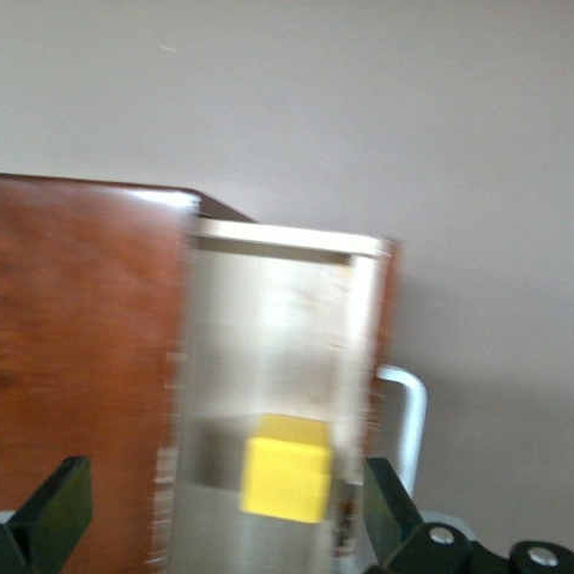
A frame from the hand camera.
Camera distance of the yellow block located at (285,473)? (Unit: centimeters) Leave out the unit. 27.1
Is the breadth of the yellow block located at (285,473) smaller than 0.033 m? No
